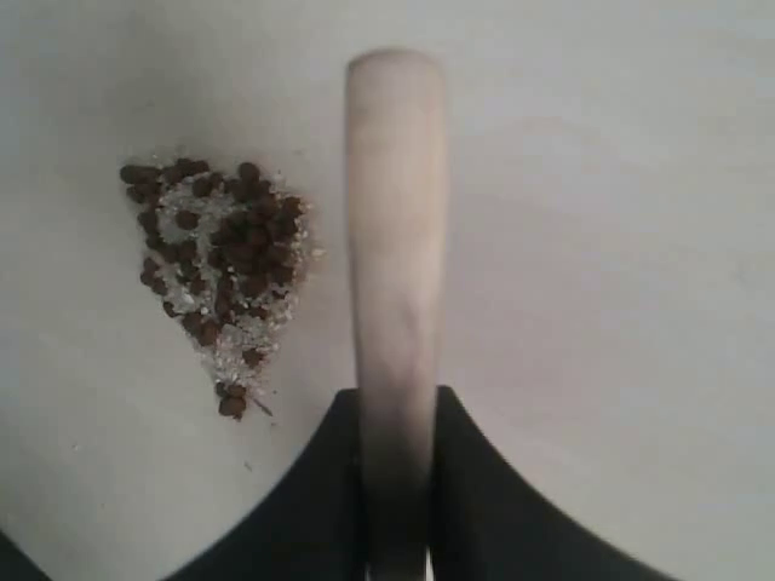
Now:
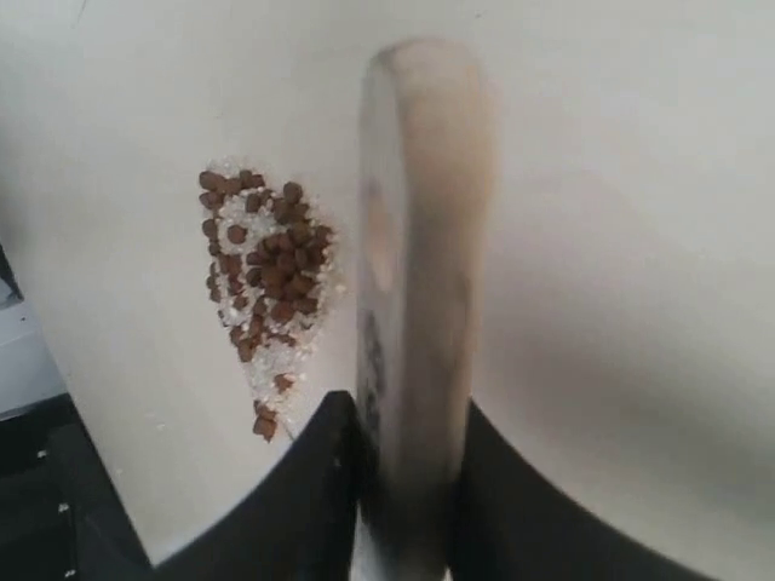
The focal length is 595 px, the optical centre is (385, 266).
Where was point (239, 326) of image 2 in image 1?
[196, 311]
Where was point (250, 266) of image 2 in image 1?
[213, 247]
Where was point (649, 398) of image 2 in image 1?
[621, 280]
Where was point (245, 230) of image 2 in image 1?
[196, 215]
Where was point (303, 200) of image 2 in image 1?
[262, 178]
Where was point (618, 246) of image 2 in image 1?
[586, 169]
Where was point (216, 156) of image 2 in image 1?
[138, 151]
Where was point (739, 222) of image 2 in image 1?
[677, 136]
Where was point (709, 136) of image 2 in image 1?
[650, 78]
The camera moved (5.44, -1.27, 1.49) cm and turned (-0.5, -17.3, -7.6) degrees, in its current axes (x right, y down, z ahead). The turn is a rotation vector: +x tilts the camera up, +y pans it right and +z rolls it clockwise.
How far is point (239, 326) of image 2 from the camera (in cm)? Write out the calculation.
Same point in image 1: (196, 311)
Lens distortion: small
With the camera's turn undone = (196, 311) rotated by (0.5, 17.3, 7.6) degrees = (378, 291)
Shift in x = 378 - 239 = 139 px
Pixels from centre = 378 - 385 = -7 px
Depth = (focal length × move right - pixels from centre × move ahead) / shift = (595 × 5.44 - (-7) × 1.49) / 139 = (3236.8 - (-10.43)) / 139 = 3247.23 / 139 = 23.4 cm
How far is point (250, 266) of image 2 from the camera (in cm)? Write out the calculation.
Same point in image 1: (213, 247)
Lens distortion: small
With the camera's turn undone = (213, 247) rotated by (0.5, 17.3, 7.6) degrees = (401, 233)
Shift in x = 401 - 250 = 151 px
Pixels from centre = 401 - 385 = 16 px
Depth = (focal length × move right - pixels from centre × move ahead) / shift = (595 × 5.44 - 16 × 1.49) / 151 = (3236.8 - 23.84) / 151 = 3212.96 / 151 = 21.3 cm
